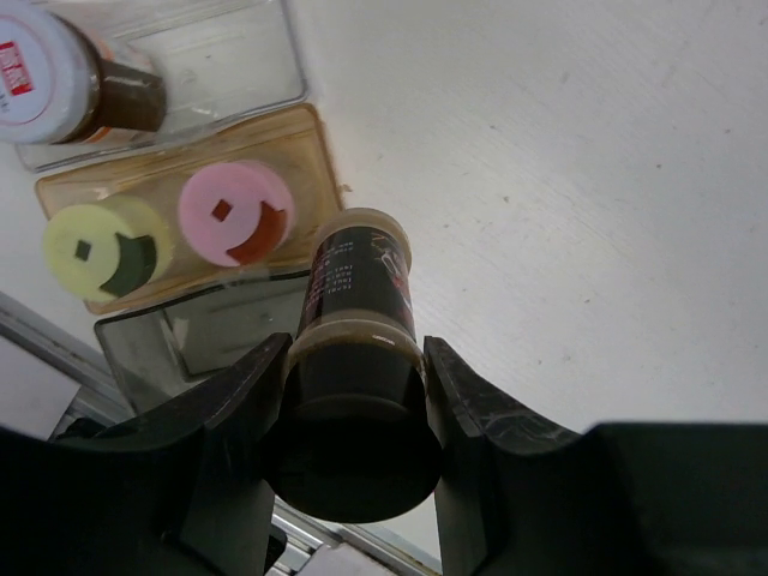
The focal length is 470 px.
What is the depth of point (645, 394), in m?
0.35
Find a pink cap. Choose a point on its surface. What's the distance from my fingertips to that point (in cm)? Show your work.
Where the fingertips would meet: at (358, 345), depth ≈ 14.9 cm
Pink cap: at (235, 204), depth ≈ 20.9 cm
Ahead = object depth − fingertip depth = 20.9 − 14.9 = 6.0 cm
Right of the fingertips ≈ -5.6 cm
Down from the fingertips ≈ -5.6 cm
Total distance = √(ahead² + right² + down²) = √(6.0² + (-5.6)² + (-5.6)²) = 9.9 cm
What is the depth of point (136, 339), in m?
0.31
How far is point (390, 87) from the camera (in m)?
0.30
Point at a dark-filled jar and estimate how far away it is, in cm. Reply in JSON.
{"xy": [78, 87], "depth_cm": 21.1}
